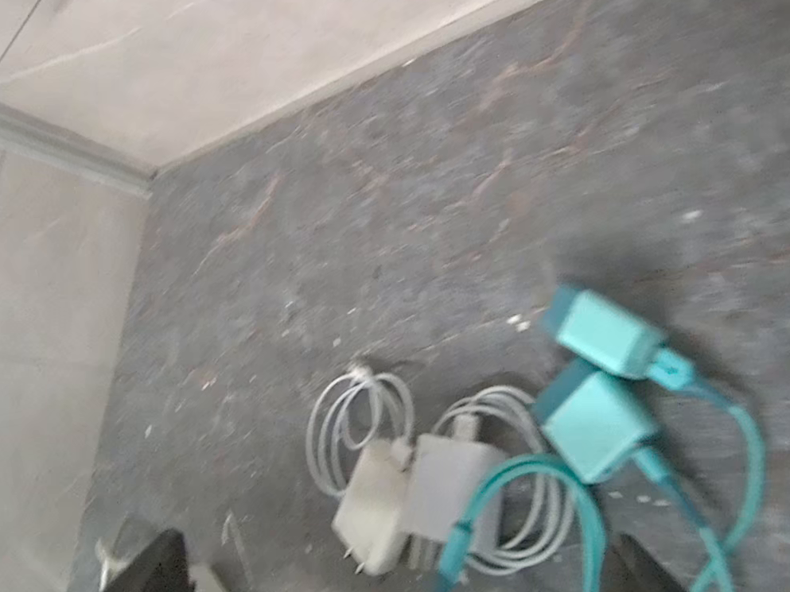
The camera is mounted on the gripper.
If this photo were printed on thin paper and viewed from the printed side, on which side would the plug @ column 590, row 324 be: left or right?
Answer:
right
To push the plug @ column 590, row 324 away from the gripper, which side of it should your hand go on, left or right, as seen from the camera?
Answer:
left
